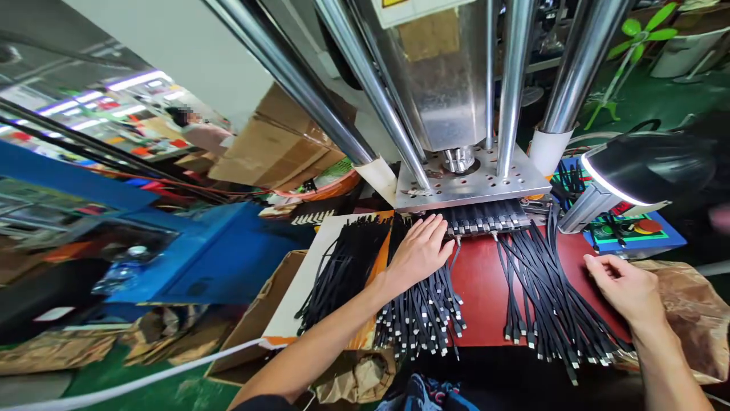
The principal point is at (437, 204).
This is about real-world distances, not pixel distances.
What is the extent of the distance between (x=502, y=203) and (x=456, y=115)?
0.25 metres

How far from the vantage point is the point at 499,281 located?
36.0 centimetres

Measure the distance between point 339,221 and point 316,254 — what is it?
14.7cm

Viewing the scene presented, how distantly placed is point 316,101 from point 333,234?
0.44 m

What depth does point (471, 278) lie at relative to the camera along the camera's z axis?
377 millimetres

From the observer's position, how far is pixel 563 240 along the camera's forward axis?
1.318 feet

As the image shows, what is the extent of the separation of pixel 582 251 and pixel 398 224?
17.88 inches

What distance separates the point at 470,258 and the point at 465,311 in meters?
0.13

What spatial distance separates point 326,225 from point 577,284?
0.68 meters

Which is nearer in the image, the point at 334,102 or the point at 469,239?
the point at 334,102

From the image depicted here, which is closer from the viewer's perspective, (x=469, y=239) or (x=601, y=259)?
(x=601, y=259)

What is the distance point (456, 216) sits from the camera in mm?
389

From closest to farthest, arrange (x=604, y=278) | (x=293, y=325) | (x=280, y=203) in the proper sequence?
(x=604, y=278) → (x=293, y=325) → (x=280, y=203)

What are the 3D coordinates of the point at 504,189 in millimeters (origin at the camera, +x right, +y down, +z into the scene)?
(125, -37, 332)

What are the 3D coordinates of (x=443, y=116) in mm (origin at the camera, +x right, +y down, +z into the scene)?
(8, -160, 244)

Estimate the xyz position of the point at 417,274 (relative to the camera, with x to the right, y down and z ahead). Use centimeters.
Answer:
(-3.1, 14.6, 28.2)

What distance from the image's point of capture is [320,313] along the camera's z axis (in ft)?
1.10

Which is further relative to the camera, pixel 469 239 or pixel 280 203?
pixel 280 203

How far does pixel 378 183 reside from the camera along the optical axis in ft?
1.39

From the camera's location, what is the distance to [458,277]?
1.262 ft

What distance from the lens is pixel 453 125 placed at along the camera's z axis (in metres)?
0.26

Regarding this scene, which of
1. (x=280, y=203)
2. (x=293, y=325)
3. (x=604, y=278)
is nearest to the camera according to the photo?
(x=604, y=278)

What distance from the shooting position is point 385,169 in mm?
396
